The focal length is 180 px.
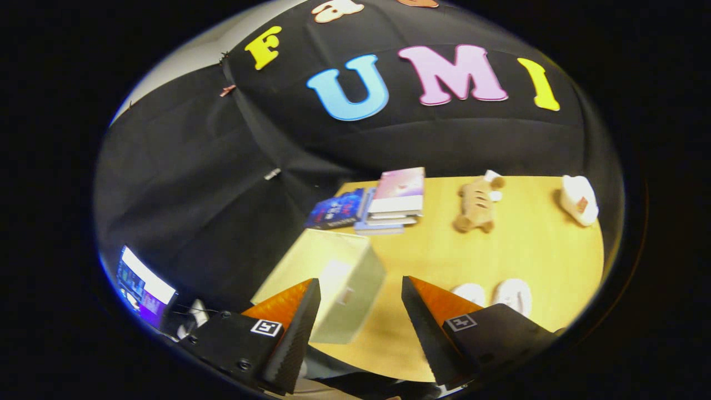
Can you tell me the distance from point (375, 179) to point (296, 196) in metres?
0.503

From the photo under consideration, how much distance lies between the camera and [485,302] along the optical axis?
0.915 ft

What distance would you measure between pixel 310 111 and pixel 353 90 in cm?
24.5

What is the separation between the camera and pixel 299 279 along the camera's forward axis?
1.483 ft

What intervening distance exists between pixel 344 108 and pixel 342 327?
0.844 meters

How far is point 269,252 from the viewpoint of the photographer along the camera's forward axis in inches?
35.25

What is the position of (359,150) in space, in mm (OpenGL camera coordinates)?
(-4, 302, -817)

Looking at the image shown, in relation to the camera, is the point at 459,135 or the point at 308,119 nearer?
the point at 459,135

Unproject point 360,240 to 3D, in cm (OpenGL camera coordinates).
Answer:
(0.1, -8.3, -39.4)

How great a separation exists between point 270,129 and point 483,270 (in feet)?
3.790

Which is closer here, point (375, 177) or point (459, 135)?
point (459, 135)

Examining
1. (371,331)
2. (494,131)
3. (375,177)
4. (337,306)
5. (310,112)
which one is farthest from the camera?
(375,177)

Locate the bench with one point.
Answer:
(527, 250)

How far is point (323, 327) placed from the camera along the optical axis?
0.260m

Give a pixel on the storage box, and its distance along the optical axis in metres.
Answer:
(333,278), 0.498 metres

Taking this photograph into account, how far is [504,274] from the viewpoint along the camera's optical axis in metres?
0.306

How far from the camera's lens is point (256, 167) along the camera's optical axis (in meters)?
0.896

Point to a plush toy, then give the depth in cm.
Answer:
(478, 206), 43.2 cm

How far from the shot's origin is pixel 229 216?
0.758m

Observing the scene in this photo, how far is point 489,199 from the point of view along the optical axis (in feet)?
1.459
